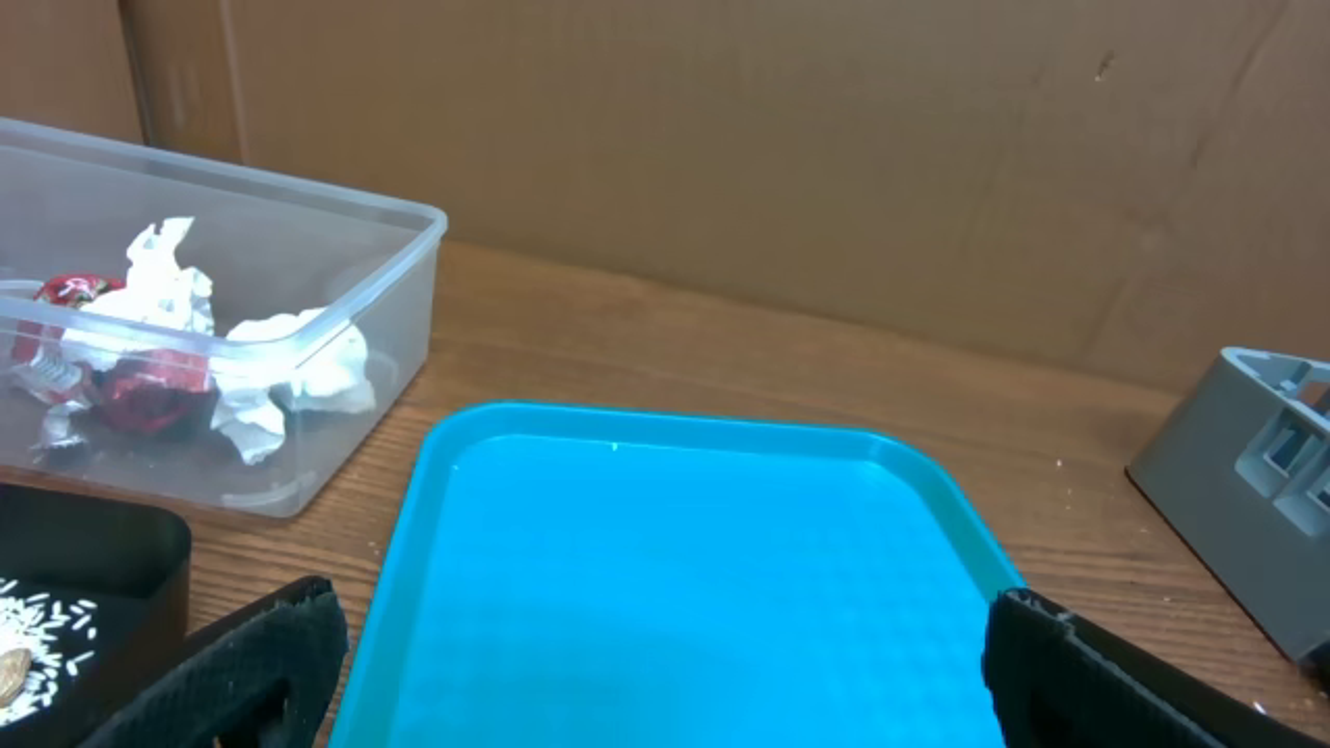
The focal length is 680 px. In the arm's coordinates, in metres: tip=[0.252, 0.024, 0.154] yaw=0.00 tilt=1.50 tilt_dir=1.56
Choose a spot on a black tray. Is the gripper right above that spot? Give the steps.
Black tray: pixel (90, 549)
Spot straight below the gripper: below the picture
Offset right in the picture ≈ -0.190 m
Offset up in the picture ≈ 0.115 m
Picture right, in the arm's axes = (cos(yaw), sin(yaw)) = (cos(0.00), sin(0.00)) = (1.000, 0.000)
Picture up, in the arm's axes = (-sin(yaw), cos(yaw)) = (0.000, 1.000)
Move = offset right * picture right + offset up * picture up = -0.190 * (1.000, 0.000) + 0.115 * (0.000, 1.000) = (-0.190, 0.115) m
New position = tip + move = (0.252, 0.024) + (-0.190, 0.115) = (0.062, 0.139) m
Distance to move = sqrt((-0.190)^2 + 0.115^2) = 0.222 m
Lined up (within 0.02 m)? 0.222 >= 0.02, so no
